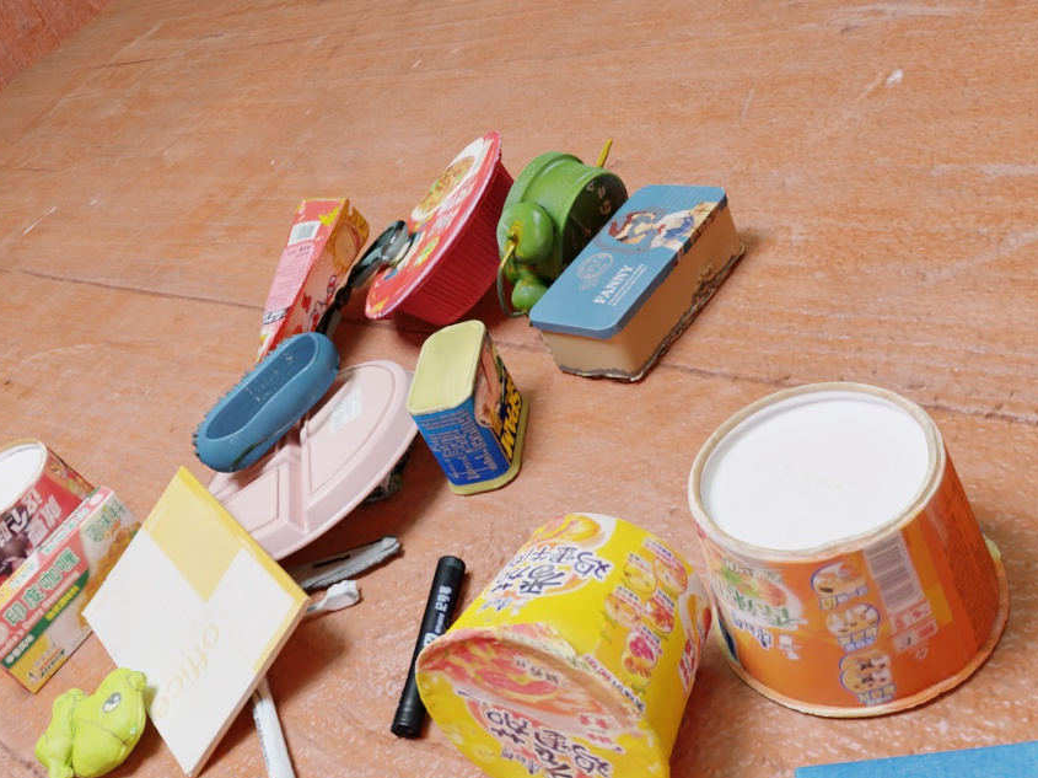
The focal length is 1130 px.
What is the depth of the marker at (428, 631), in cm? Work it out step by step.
Edge pixels: (455, 557), (404, 738)
Physical size across the view ≈ 12.0 cm
Size in pixels = sqrt((455 - 404)^2 + (738 - 557)^2) = 188 px
Distance = focal length * physical size / size in pixels = 1130 * 12.0 / 188 = 72.1 cm
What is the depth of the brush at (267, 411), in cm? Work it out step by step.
Edge pixels: (330, 339), (205, 465)
Physical size across the view ≈ 14.1 cm
Size in pixels = sqrt((330 - 205)^2 + (465 - 339)^2) = 177 px
Distance = focal length * physical size / size in pixels = 1130 * 14.1 / 177 = 90.0 cm
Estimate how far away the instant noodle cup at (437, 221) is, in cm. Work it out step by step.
Edge pixels: (498, 132), (394, 320)
Physical size across the view ≈ 18.7 cm
Size in pixels = sqrt((498 - 394)^2 + (320 - 132)^2) = 215 px
Distance = focal length * physical size / size in pixels = 1130 * 18.7 / 215 = 98.3 cm
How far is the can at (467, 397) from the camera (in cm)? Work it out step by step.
Edge pixels: (429, 336), (507, 484)
Physical size across the view ≈ 12.2 cm
Size in pixels = sqrt((507 - 429)^2 + (484 - 336)^2) = 167 px
Distance = focal length * physical size / size in pixels = 1130 * 12.2 / 167 = 82.6 cm
